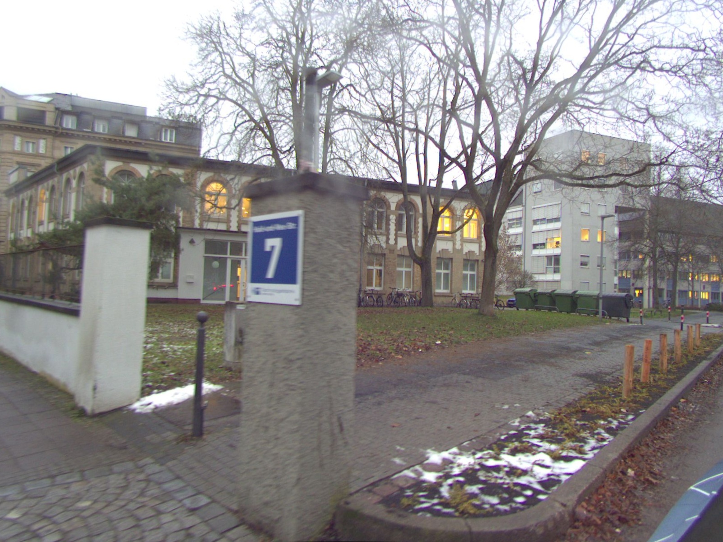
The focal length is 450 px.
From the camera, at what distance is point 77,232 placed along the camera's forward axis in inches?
648

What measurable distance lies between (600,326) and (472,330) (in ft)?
20.4

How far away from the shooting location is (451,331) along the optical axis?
11924mm

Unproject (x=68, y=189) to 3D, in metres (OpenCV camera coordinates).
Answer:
(-17.54, -4.67, 26.14)

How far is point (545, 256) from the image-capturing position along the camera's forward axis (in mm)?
57093

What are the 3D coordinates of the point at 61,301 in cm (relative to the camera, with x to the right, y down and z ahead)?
(-396, 39, 577)

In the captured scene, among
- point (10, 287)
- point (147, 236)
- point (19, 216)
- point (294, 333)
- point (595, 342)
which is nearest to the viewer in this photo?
point (147, 236)

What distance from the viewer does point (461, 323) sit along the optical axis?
14228mm

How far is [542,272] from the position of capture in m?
57.7

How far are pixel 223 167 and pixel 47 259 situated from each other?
14.8 meters

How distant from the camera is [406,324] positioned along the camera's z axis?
513 inches

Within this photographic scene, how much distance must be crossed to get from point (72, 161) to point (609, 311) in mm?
29693

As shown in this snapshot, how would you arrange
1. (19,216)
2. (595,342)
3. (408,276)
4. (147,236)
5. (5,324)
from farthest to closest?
(19,216)
(408,276)
(595,342)
(5,324)
(147,236)

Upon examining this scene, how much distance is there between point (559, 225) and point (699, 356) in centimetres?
4954

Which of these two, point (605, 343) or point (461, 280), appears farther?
point (461, 280)

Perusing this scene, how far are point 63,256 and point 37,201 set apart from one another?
30.1m

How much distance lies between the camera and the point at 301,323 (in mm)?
12911

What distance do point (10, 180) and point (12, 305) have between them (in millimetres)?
37402

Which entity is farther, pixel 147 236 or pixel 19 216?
pixel 19 216

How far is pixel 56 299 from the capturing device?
20.1 feet

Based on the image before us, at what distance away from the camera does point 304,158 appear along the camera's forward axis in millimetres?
2752

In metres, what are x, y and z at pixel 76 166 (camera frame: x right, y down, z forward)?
(-16.02, -5.63, 24.60)
